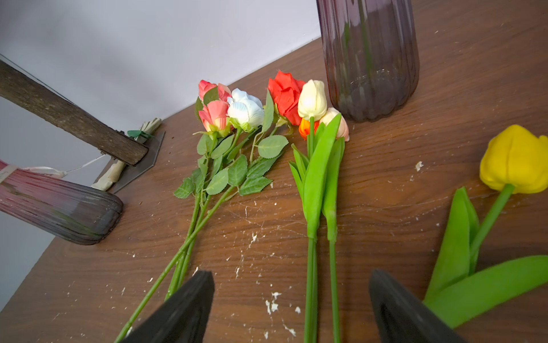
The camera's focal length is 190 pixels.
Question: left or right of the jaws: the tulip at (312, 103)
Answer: Right

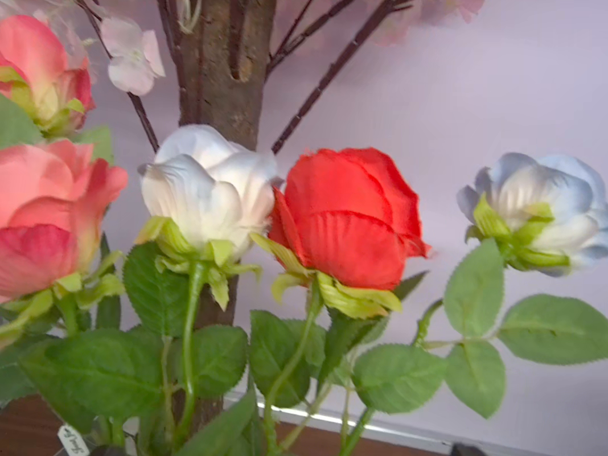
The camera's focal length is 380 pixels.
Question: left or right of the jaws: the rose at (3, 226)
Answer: Left

